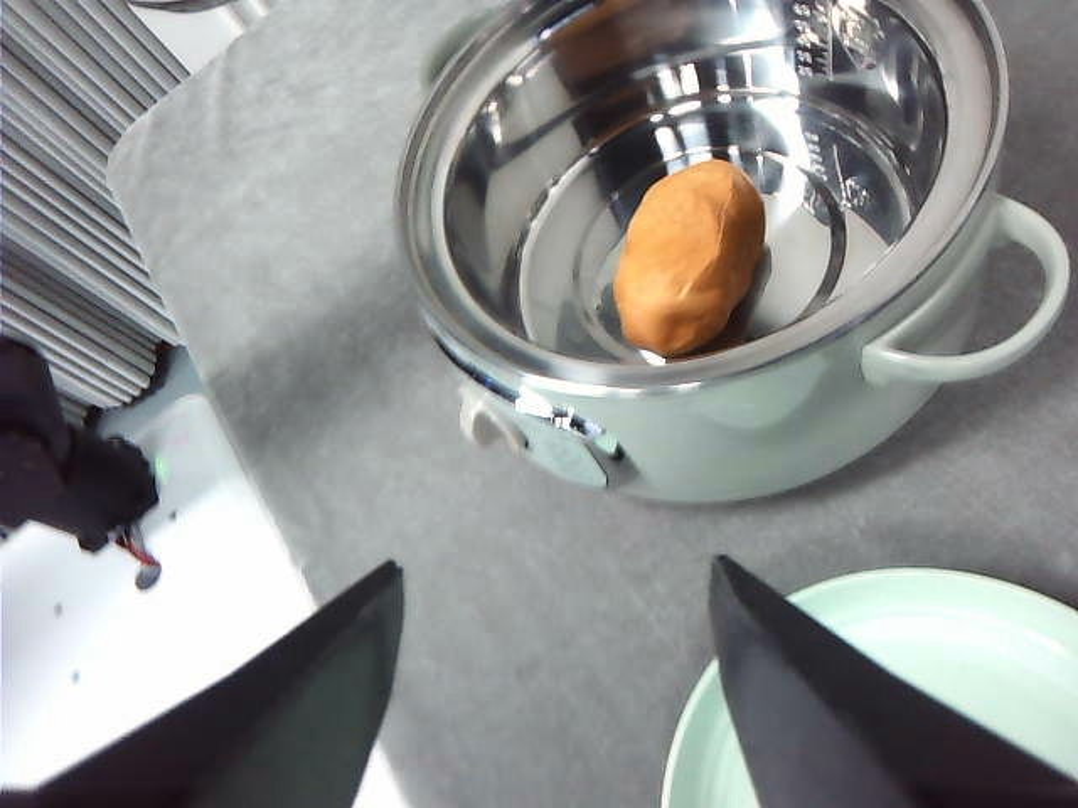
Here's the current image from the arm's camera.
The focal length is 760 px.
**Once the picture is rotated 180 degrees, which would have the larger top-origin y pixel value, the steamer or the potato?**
the potato

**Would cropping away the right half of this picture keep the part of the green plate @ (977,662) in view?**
no

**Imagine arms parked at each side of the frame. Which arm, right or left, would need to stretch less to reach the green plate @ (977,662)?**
right

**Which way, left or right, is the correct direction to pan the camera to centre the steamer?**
right

